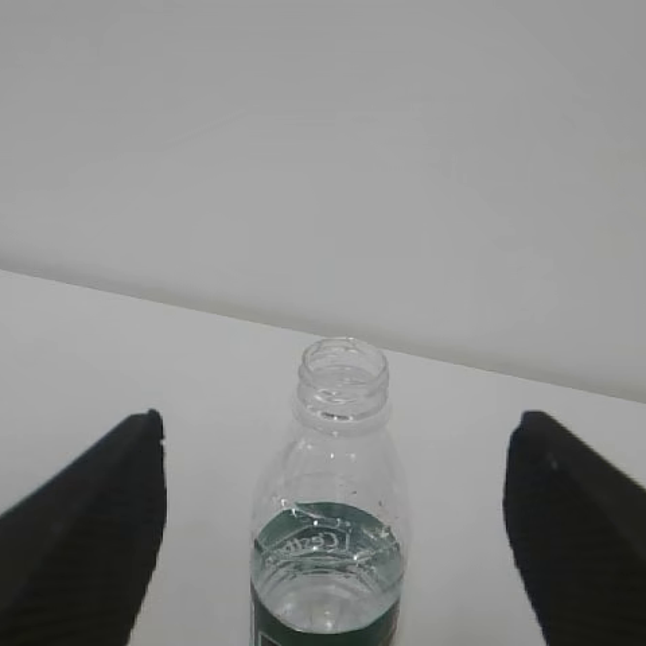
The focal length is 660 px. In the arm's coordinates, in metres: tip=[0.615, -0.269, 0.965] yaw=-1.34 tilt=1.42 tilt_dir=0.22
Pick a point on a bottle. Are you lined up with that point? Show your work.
Bottle: at (333, 526)
Spot straight below the gripper: below the image
Gap right in the image: about 0.010 m
Gap up in the image: about 0.063 m
Image right, in the arm's axes = (cos(yaw), sin(yaw)) = (cos(-1.34), sin(-1.34)) = (0.229, -0.973)
Image up, in the arm's axes = (-sin(yaw), cos(yaw)) = (0.973, 0.229)
Move = gap right * image right + gap up * image up = 0.010 * (0.229, -0.973) + 0.063 * (0.973, 0.229) = (0.064, 0.005) m
Target = tip + move = (0.615, -0.269) + (0.064, 0.005) = (0.679, -0.264) m
Distance to move = sqrt(0.064^2 + 0.005^2) = 0.064 m
Lined up (within 0.02 m)? 0.064 >= 0.02, so no
